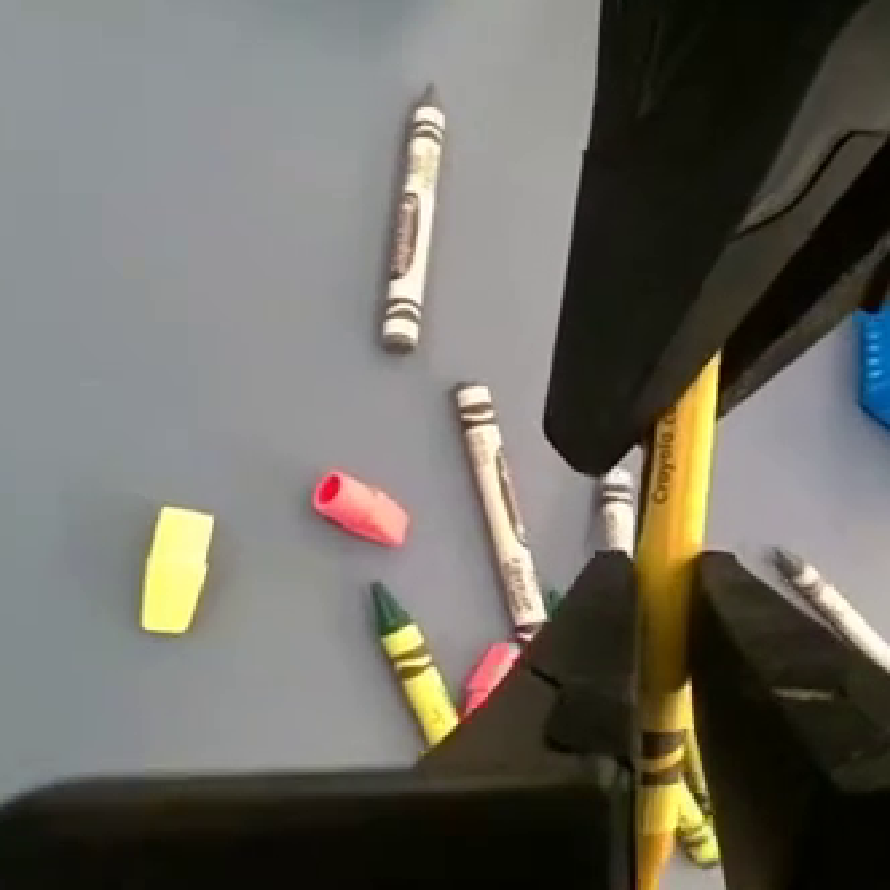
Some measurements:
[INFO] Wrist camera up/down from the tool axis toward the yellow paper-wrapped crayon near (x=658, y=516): up
